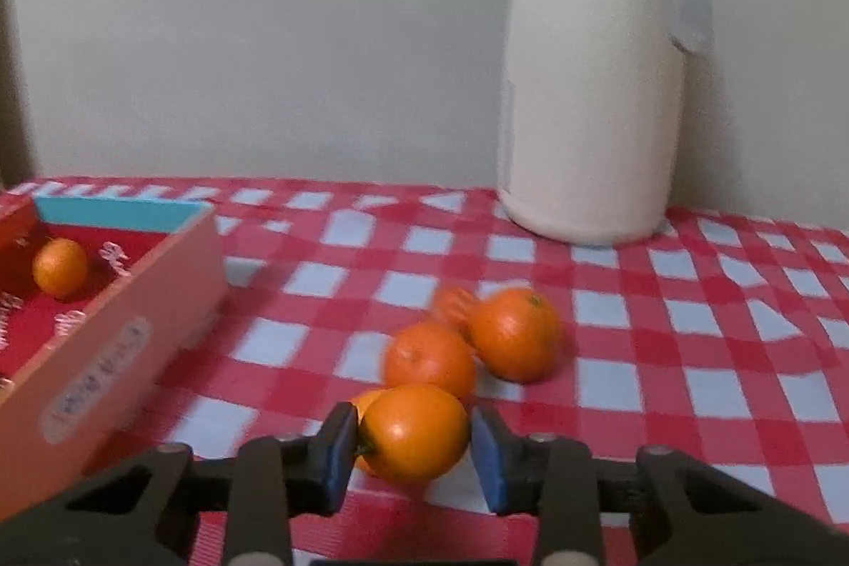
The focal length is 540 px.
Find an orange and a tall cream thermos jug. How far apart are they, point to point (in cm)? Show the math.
Orange: at (517, 331), depth ≈ 22.0 cm
Tall cream thermos jug: at (608, 14), depth ≈ 26.7 cm
Gap in the image plane ≈ 19.0 cm
Depth gap = 26.7 − 22.0 = 4.7 cm
Total distance = √(gap in the image plane² + depth gap²) = √(19.0² + 4.7²) = 19.6 cm
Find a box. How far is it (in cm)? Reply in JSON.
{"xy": [76, 363], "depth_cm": 17.6}
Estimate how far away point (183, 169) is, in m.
0.537
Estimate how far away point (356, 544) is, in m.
0.164
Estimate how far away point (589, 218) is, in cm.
33.2
